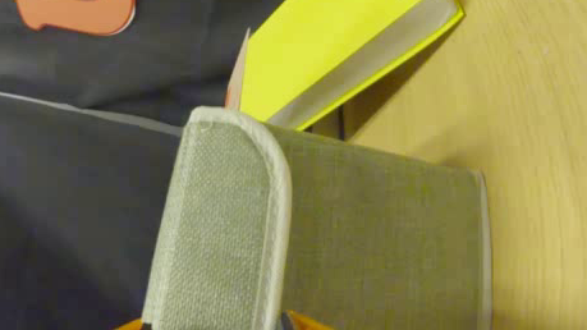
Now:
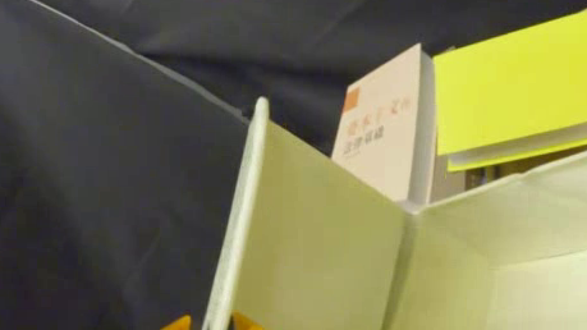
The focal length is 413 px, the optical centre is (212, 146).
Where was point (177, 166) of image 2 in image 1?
[147, 195]
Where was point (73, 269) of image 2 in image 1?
[91, 302]
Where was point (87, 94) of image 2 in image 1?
[54, 153]
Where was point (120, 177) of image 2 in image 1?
[103, 215]
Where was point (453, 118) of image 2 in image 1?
[267, 98]
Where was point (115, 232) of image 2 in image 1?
[115, 263]
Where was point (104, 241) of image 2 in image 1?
[108, 273]
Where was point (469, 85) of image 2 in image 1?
[280, 57]
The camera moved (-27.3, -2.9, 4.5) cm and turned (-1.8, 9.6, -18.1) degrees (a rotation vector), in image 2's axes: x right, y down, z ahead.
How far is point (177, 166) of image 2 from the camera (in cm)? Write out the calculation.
Same point in image 1: (147, 195)
Lens distortion: too large to triangulate
Estimated depth ≈ 91.2 cm
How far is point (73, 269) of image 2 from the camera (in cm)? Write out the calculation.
Same point in image 1: (91, 302)
Lens distortion: too large to triangulate
Estimated depth ≈ 84.0 cm
